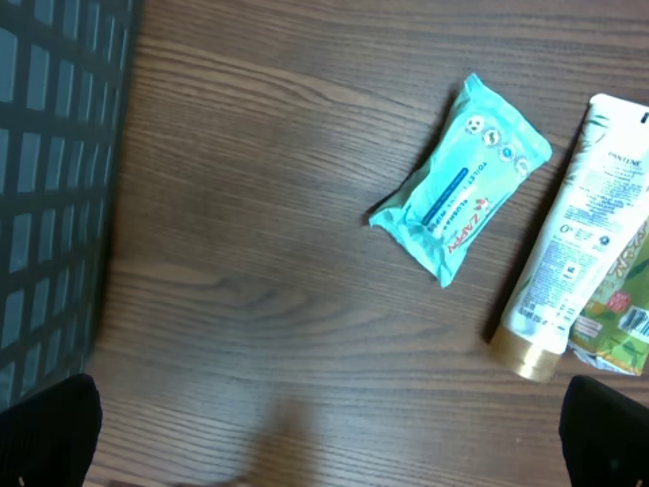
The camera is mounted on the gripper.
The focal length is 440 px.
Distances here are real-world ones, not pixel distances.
> The spot at (x=569, y=410) to the spot at (x=267, y=328), how far?
About 289 mm.
> How much distance lies between the spot at (x=556, y=121) and the spot at (x=578, y=252), point to point?
About 102 mm.
> The spot at (x=441, y=19): less than 170 mm from camera?
No.
> How do the spot at (x=130, y=238) and the spot at (x=569, y=410) compare, which is closer to the camera?
The spot at (x=569, y=410).
> please estimate depth for the spot at (x=578, y=252)
About 305 mm.
> How far back from the lens is the spot at (x=356, y=25)?
About 321 mm.
